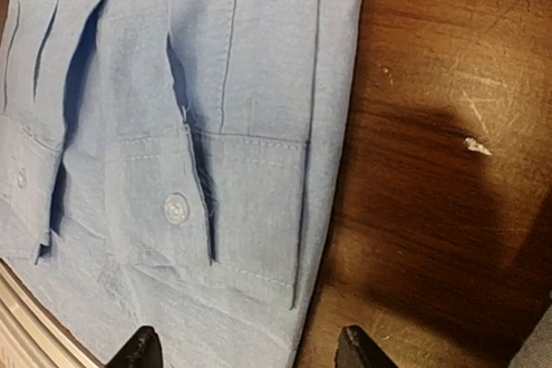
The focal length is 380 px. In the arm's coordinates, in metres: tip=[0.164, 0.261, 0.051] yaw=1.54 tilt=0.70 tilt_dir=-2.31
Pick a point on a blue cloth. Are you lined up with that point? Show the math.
Blue cloth: at (160, 165)
Going straight down, the gripper lands at: (300, 308)
Error right in the image: about -0.059 m
Error up in the image: about 0.049 m
Image right, in the arm's axes = (cos(yaw), sin(yaw)) = (cos(1.54), sin(1.54)) = (0.031, 1.000)
Image up, in the arm's axes = (-sin(yaw), cos(yaw)) = (-1.000, 0.031)
Move = error right * image right + error up * image up = -0.059 * (0.031, 1.000) + 0.049 * (-1.000, 0.031) = (-0.051, -0.057) m
Target = tip + move = (0.164, 0.261) + (-0.051, -0.057) = (0.113, 0.204) m
Distance to move = sqrt((-0.051)^2 + (-0.057)^2) = 0.076 m
Lined up (within 0.02 m)? 0.076 >= 0.02, so no
